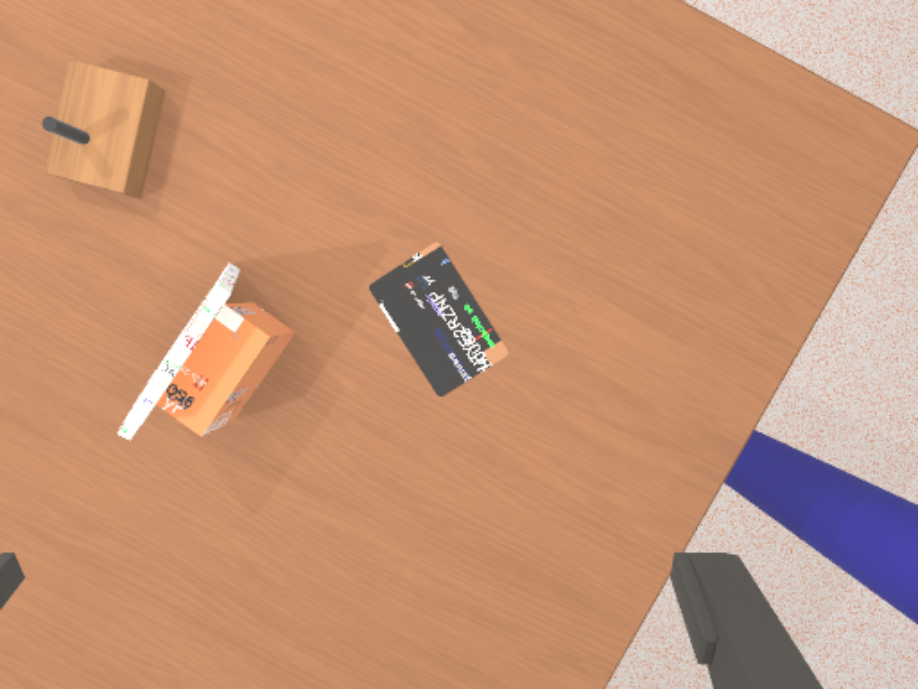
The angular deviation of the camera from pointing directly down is 4°.
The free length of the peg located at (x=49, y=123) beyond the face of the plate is 33 millimeters.
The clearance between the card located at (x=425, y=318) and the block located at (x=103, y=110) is 157 millimeters.
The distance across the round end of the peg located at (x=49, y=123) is 8 millimeters.
